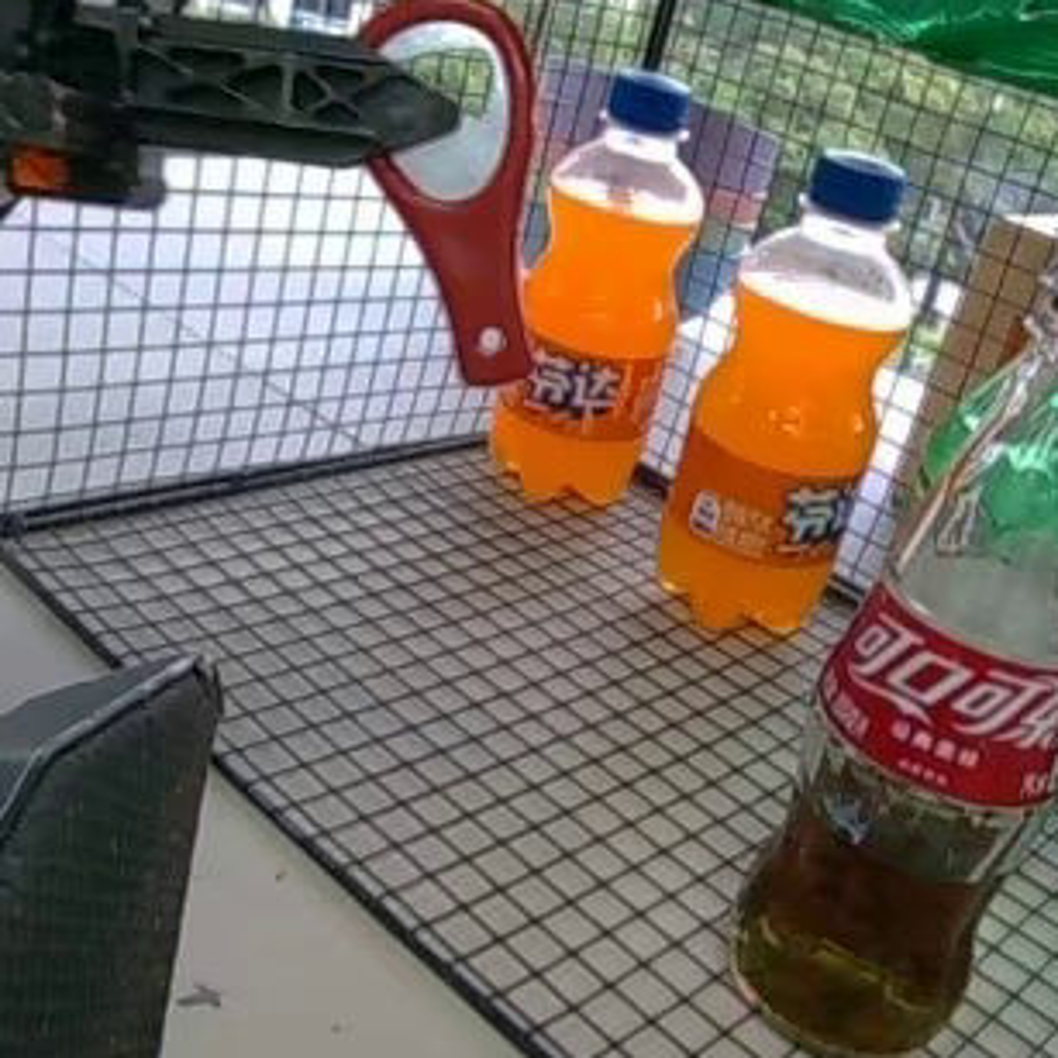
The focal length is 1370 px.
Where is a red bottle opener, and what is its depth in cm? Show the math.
Position in the image: (453, 191)
Endpoints: (386, 195), (523, 184)
Span in pixels = √((523 − 386)² + (195 − 184)²) = 137 px
Physical span ≈ 3.3 cm
Depth = focal length × physical span / span in pixels = 1370 × 3.3 / 137 = 33.0 cm
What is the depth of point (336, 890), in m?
0.317
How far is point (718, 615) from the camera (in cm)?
45.9
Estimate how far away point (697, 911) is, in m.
0.338
